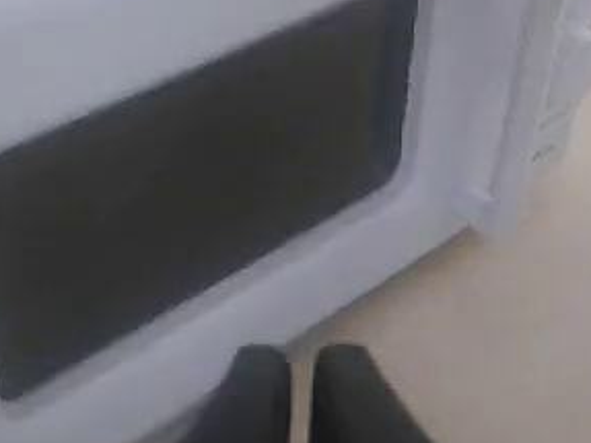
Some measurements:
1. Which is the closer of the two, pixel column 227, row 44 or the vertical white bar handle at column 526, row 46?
Pixel column 227, row 44
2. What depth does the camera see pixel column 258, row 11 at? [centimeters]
37.2 cm
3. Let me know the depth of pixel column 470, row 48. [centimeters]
47.8 cm
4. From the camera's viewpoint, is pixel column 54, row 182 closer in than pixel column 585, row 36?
Yes
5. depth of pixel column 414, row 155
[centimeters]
50.6 cm
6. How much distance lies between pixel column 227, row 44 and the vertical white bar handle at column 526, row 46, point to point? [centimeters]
17.8 cm
